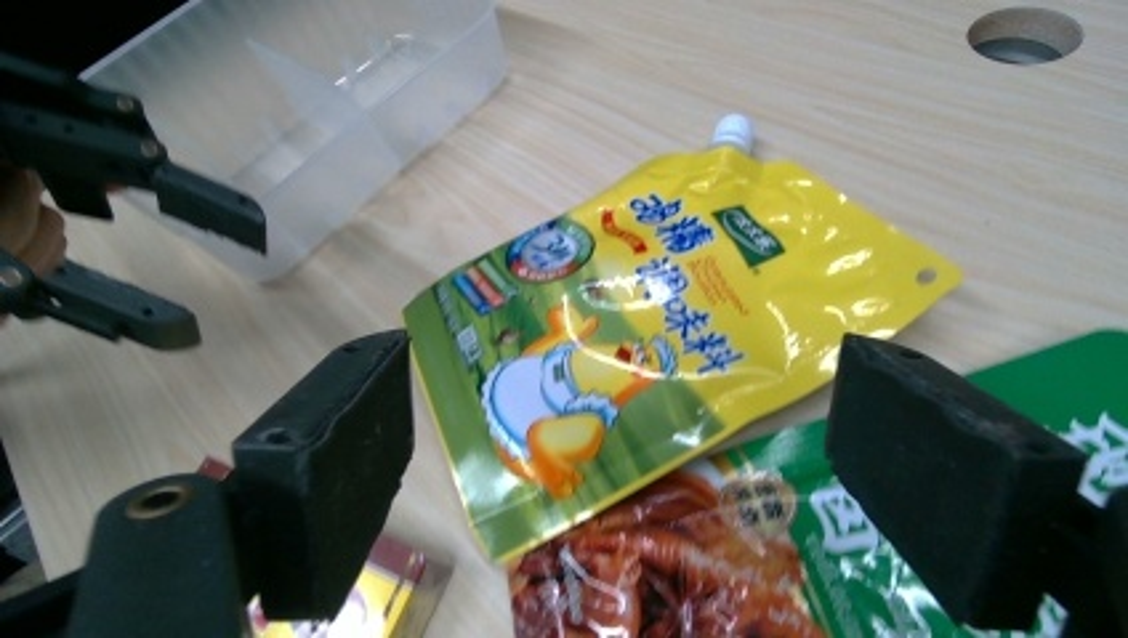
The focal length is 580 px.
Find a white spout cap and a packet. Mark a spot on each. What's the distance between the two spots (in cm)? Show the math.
White spout cap: pixel (735, 134), depth ≈ 28.4 cm
Packet: pixel (645, 325), depth ≈ 23.6 cm
Offset in the image plane ≈ 10.7 cm
Depth offset = 28.4 - 23.6 = 4.8 cm
Straight-line distance = sqrt(offset in the image plane^2 + depth offset^2) = sqrt(10.7^2 + 4.8^2) = 11.7 cm
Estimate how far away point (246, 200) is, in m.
0.212
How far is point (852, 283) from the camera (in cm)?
22.9
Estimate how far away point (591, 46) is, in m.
0.387
